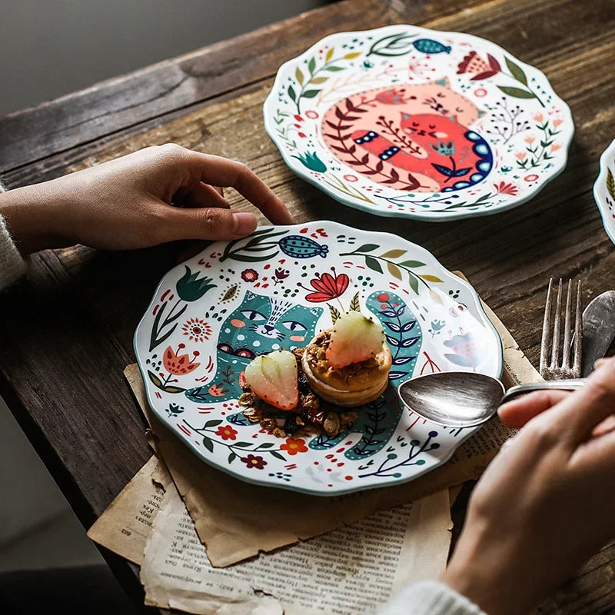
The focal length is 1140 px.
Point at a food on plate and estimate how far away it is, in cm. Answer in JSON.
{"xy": [319, 380], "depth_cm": 64.9}
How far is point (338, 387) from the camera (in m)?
0.64
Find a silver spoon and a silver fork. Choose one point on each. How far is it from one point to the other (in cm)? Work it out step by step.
Silver spoon: pixel (467, 396), depth ≈ 63.9 cm
Silver fork: pixel (555, 340), depth ≈ 68.4 cm
Offset across the image ≈ 6.7 cm
Depth offset = 68.4 - 63.9 = 4.5 cm
Total distance = √(offset across the image² + depth offset²) = √(6.7² + 4.5²) = 8.1 cm
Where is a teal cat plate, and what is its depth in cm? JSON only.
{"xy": [288, 317], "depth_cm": 69.7}
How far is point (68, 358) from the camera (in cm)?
68.2
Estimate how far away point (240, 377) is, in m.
0.66
